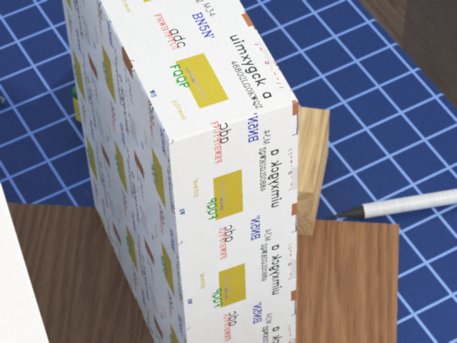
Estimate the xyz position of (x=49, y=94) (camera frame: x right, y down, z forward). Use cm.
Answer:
(-11.4, -4.9, 93.5)

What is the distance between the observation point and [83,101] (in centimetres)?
78.5

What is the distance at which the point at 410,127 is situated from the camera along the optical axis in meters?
0.909

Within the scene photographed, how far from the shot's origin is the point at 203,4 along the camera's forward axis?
64.0 centimetres

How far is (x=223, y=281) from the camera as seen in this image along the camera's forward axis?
0.678 metres

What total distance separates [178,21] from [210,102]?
0.163 feet

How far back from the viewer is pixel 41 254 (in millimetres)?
854

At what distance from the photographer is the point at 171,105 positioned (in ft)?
1.979

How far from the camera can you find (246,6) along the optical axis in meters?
0.981

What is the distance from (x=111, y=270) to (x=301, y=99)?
17.3cm

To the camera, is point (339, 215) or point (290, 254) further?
point (339, 215)

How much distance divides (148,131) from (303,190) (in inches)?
8.45

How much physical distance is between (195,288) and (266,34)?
0.326 metres

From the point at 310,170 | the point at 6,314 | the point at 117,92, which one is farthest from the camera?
the point at 310,170

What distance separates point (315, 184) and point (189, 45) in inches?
8.82

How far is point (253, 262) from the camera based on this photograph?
67.6 cm

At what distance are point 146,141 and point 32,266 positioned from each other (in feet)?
0.768

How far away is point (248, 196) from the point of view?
63.8 cm

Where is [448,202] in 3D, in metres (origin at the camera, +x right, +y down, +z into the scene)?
(0.129, 0.018, 0.863)

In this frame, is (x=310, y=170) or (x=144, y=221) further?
(x=310, y=170)

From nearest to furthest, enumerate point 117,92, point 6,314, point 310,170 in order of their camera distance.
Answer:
point 6,314 → point 117,92 → point 310,170

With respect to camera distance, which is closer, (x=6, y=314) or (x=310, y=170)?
(x=6, y=314)

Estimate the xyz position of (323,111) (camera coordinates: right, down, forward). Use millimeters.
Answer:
(55, -35, 863)
